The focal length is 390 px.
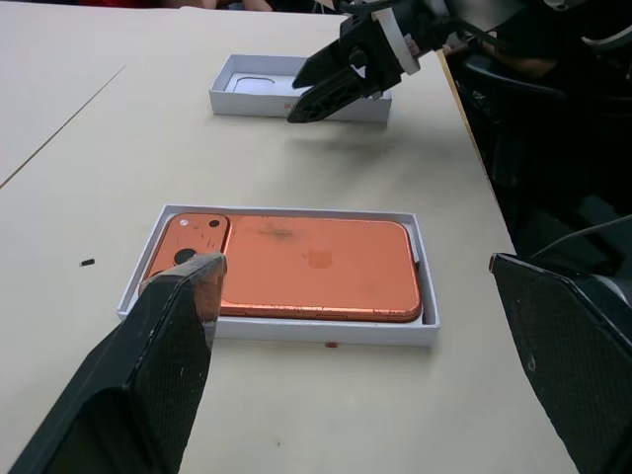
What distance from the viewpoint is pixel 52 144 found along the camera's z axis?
34.0cm

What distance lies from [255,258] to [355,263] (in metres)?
0.061

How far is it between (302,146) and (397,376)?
0.221 metres

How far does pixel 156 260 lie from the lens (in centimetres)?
23.7

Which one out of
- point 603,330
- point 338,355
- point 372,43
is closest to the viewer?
point 603,330

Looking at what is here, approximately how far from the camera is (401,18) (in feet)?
0.931

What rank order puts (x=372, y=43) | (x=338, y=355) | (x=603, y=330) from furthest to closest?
(x=372, y=43), (x=338, y=355), (x=603, y=330)

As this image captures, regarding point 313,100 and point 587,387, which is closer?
point 587,387

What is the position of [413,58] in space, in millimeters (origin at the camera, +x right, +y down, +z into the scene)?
(76, -139, 298)

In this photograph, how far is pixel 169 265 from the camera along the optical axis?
0.232 m

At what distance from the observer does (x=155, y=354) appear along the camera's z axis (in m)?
0.062

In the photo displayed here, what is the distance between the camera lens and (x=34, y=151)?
331mm

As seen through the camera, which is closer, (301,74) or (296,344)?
(296,344)

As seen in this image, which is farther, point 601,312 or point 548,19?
point 548,19

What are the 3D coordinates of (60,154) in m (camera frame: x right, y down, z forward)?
(-0.217, -0.072, 0.329)

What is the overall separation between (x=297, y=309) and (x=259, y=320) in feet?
0.071

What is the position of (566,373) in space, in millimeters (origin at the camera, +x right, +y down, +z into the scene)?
(47, 25, 72)

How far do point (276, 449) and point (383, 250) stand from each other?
12.8cm

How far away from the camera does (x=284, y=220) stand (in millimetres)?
261

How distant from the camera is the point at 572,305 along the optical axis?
0.227 ft

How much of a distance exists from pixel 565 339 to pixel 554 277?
0.012 meters

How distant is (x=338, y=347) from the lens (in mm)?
213
